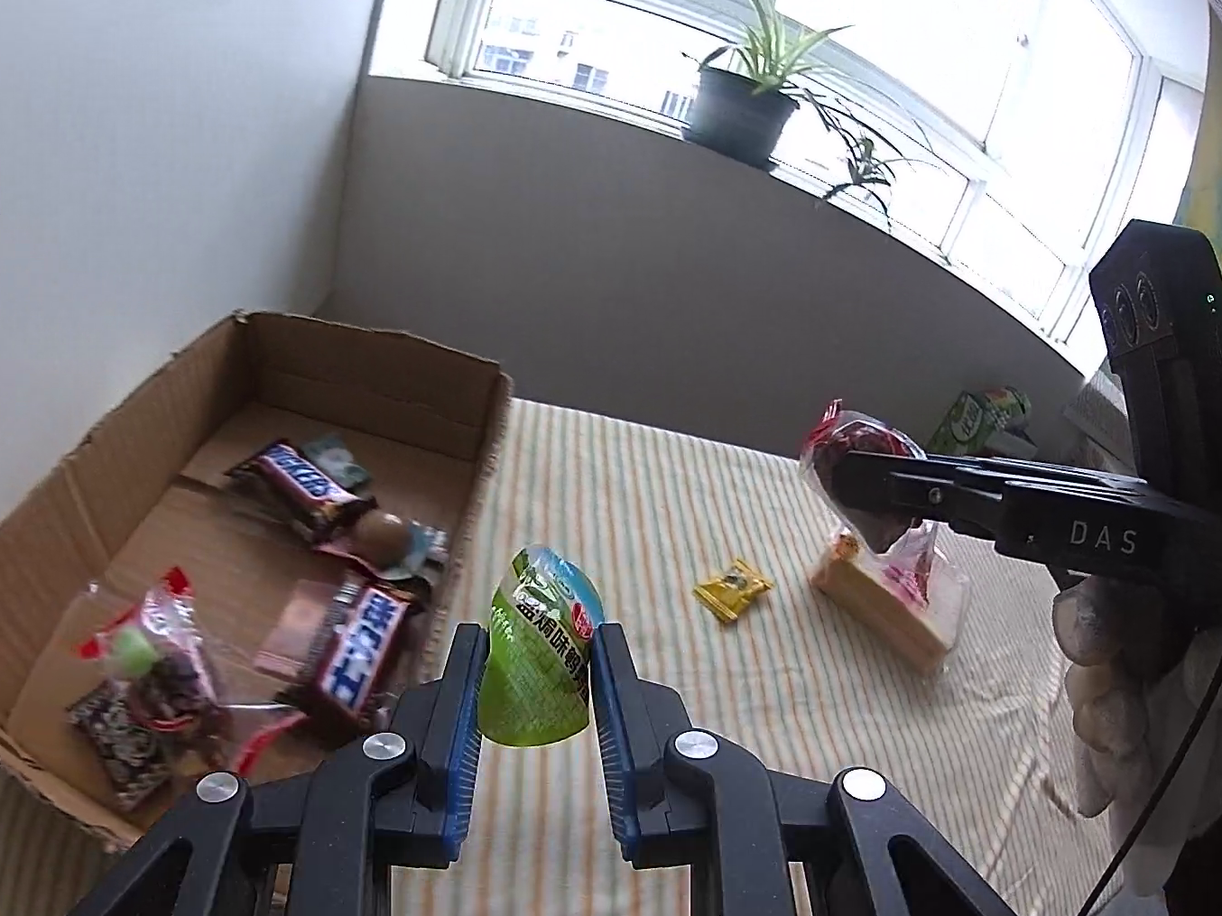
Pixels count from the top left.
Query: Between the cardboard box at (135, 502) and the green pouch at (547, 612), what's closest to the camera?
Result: green pouch
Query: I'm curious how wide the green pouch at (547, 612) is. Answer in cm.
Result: 2.0
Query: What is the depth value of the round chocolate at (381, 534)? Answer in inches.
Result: 9.0
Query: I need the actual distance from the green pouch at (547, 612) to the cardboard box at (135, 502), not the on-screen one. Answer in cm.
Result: 21.8
